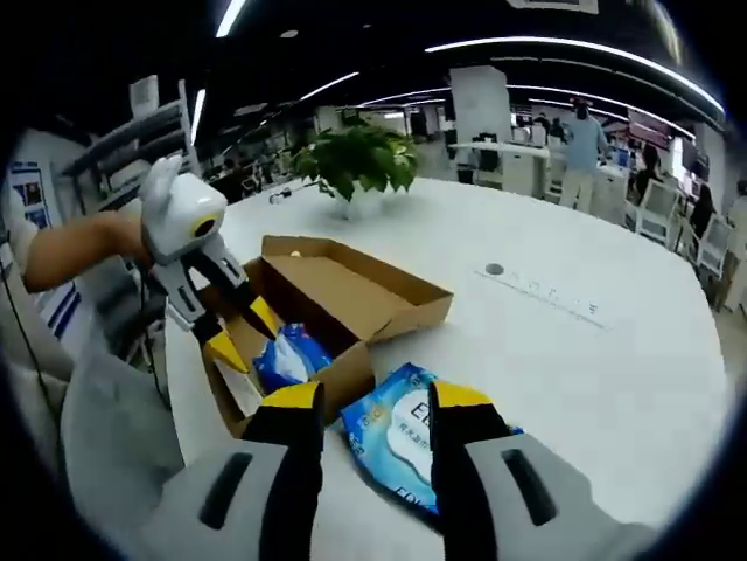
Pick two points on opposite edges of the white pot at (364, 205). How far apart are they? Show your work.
True size ≈ 14.5 cm
Edges: (337, 206), (382, 194)
Size in the image = √((382 − 337)² + (206 − 194)²) = 47 px
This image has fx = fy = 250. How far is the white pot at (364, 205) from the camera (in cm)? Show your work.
Depth = focal length × true size ÷ size in the image = 250 × 14.5 ÷ 47 = 77.1 cm
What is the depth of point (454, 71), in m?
3.91
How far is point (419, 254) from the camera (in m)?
0.52
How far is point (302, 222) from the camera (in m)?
0.80
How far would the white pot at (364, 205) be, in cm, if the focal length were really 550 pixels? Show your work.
Depth = focal length × true size ÷ size in the image = 550 × 14.5 ÷ 47 = 169.7 cm
